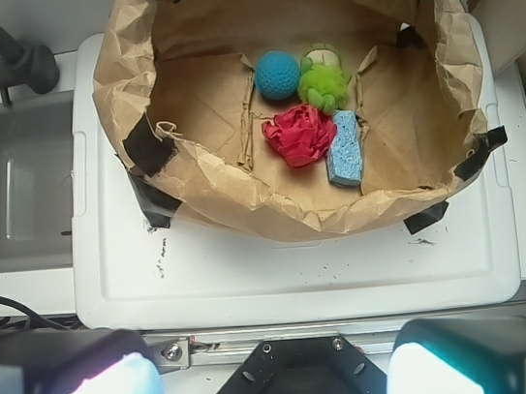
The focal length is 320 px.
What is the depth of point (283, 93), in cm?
27.9
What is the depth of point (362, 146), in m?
0.285
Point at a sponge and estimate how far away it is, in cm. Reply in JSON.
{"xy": [344, 162], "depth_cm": 27.6}
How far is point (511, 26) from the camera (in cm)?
25.3
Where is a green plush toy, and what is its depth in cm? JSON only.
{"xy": [323, 86], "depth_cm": 26.5}
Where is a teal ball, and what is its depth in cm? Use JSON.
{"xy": [277, 72], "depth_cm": 26.8}
